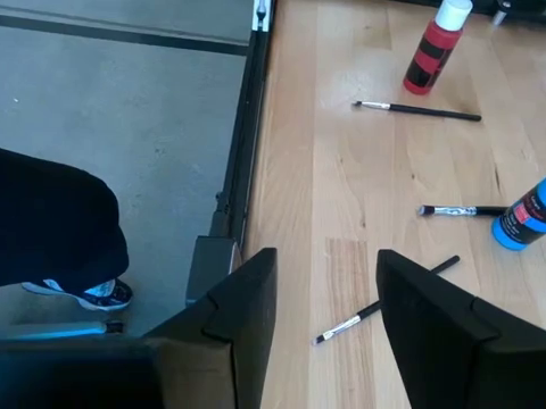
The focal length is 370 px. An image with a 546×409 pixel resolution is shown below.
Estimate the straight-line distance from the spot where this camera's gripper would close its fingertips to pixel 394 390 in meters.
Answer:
0.192

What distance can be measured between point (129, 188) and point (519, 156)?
1187 millimetres

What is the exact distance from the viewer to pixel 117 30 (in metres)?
1.689

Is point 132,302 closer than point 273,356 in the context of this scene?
No

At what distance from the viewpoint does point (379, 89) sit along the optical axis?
40.2cm

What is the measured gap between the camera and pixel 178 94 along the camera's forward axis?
1522mm

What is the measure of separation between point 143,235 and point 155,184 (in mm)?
195

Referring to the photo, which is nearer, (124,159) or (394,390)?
(394,390)

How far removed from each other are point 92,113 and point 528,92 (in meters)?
1.444

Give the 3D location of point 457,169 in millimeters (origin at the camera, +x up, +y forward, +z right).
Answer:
(34, 351, 182)

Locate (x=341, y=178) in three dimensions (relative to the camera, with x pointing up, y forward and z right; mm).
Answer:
(24, 337, 64)

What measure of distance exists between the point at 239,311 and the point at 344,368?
0.218m

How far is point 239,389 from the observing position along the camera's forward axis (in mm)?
65

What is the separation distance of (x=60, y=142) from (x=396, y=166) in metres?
1.357

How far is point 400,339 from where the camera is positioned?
8.7 cm

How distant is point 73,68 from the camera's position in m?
1.557

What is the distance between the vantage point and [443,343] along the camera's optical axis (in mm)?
67

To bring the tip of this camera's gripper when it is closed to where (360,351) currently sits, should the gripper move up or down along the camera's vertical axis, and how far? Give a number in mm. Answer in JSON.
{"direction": "down", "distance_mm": 88}

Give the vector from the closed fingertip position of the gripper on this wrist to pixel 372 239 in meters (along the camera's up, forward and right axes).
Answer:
(-0.011, 0.199, 0.067)

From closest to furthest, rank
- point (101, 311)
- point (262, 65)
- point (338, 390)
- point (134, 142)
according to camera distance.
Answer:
point (338, 390), point (262, 65), point (101, 311), point (134, 142)

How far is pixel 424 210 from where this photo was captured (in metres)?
0.320

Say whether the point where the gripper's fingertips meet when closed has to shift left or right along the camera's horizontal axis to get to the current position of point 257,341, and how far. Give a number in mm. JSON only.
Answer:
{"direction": "left", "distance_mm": 21}

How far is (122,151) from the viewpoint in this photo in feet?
4.480

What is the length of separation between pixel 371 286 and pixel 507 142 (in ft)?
0.764

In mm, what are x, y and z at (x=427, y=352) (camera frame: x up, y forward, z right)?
(-31, 74, 32)

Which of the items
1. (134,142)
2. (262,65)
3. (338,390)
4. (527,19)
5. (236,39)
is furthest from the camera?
(236,39)

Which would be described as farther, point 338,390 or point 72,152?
point 72,152
